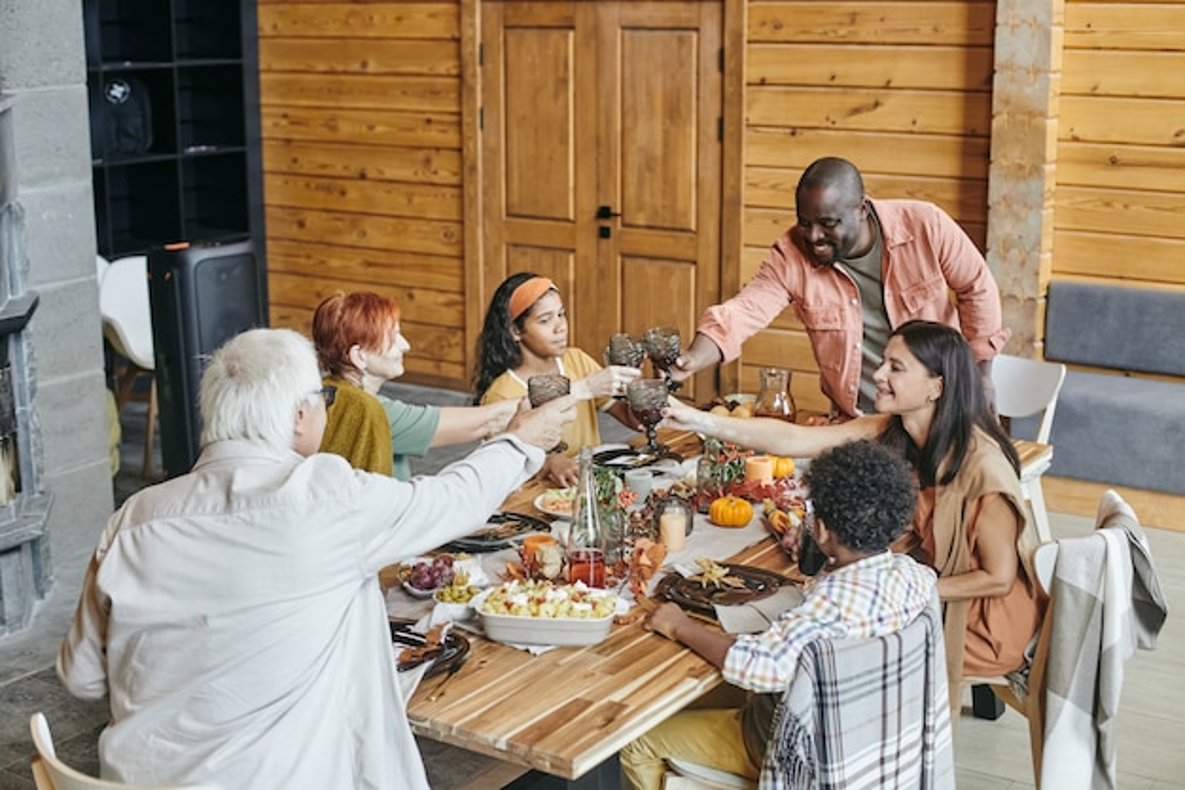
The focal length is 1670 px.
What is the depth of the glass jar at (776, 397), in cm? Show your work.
Edge pixels: (776, 368), (776, 419)
Actual span: about 13.4 cm
Span in pixels = 419 - 368 = 51 px
Distance from the camera = focal length * actual span / span in pixels = 1670 * 13.4 / 51 = 438.8 cm
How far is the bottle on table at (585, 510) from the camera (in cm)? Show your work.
Edge pixels: (586, 449), (585, 585)
Actual span: about 27.3 cm
Span in pixels = sqrt((586 - 585)^2 + (585 - 449)^2) = 136 px
Distance from the camera = focal length * actual span / span in pixels = 1670 * 27.3 / 136 = 335.2 cm
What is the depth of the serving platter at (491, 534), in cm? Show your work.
Edge pixels: (442, 551), (541, 518)
Actual span: about 23.1 cm
Span in pixels = sqrt((541 - 442)^2 + (551 - 518)^2) = 104 px
Distance from the camera = focal length * actual span / span in pixels = 1670 * 23.1 / 104 = 370.9 cm
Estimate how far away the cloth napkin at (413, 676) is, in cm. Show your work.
Edge pixels: (442, 605), (405, 703)
Actual span: about 17.9 cm
Span in pixels = sqrt((442 - 405)^2 + (703 - 605)^2) = 105 px
Distance from the camera = focal length * actual span / span in pixels = 1670 * 17.9 / 105 = 284.7 cm
